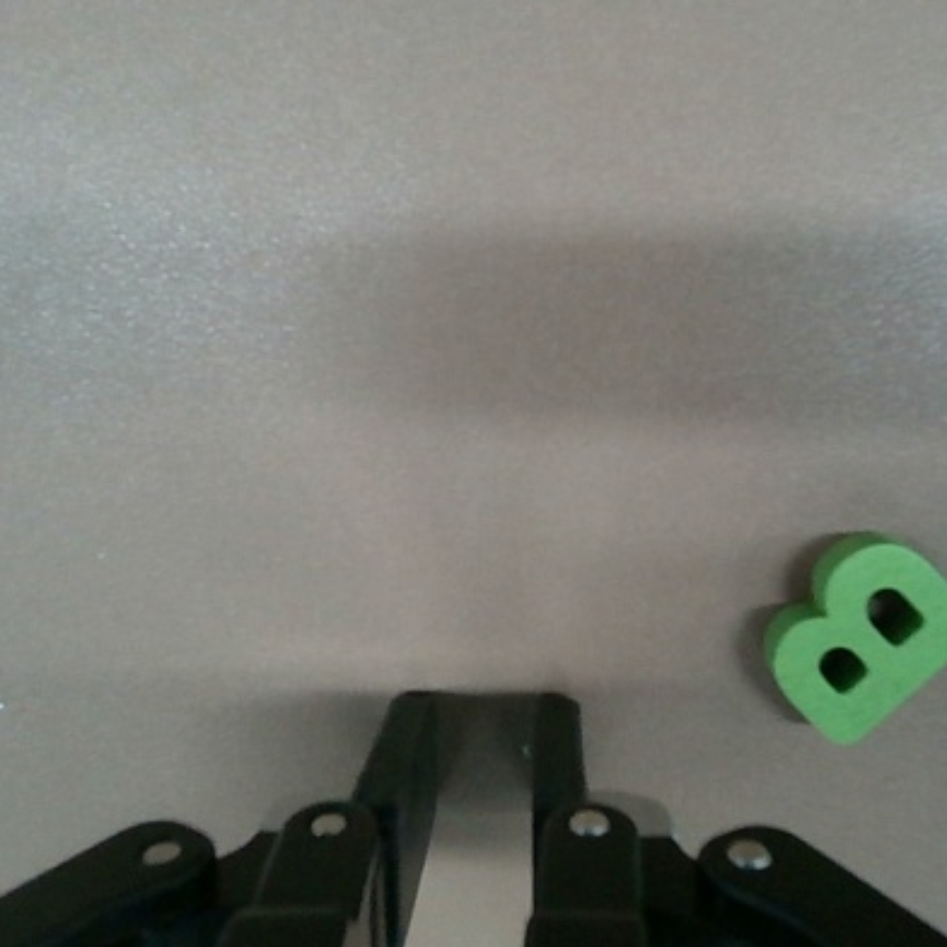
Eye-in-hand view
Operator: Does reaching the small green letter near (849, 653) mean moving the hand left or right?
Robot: right
